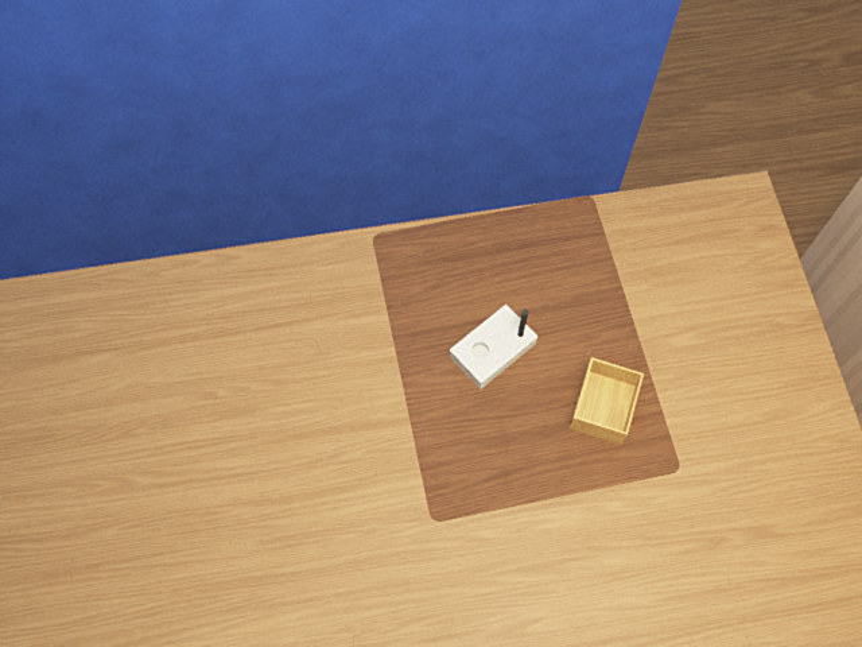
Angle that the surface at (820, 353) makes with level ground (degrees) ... 0°
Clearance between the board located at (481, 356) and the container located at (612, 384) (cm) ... 6.1cm
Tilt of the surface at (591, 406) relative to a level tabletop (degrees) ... 0°
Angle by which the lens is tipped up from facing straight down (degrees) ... 24°
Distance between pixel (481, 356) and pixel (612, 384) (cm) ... 14.1cm
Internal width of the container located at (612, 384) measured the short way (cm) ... 5.1cm
